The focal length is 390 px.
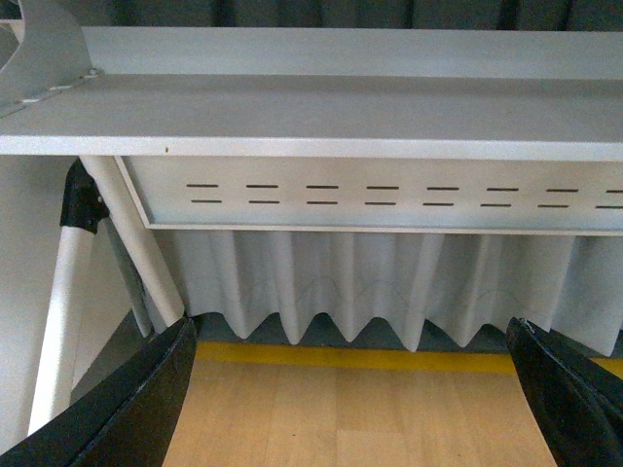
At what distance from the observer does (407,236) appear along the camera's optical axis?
2.326 ft

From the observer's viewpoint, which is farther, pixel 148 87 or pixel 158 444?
pixel 148 87

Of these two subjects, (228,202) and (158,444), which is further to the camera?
(228,202)

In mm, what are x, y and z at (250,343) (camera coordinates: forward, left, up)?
(832, 130, -225)

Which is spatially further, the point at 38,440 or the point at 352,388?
the point at 352,388

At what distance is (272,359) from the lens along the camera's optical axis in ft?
2.590

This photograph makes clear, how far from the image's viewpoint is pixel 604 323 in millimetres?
634

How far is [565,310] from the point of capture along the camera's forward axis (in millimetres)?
724

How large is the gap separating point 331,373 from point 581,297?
1.603 feet

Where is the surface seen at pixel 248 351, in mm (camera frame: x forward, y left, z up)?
(807, 130, -234)

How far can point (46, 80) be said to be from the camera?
1.430 ft

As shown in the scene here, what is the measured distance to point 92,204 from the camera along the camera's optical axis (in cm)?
50.7

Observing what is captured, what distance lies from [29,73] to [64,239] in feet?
0.628

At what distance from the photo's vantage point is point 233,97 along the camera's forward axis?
446 mm

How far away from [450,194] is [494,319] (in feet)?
1.230

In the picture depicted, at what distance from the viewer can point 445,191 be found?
53.2 centimetres

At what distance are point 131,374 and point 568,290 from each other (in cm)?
83.3
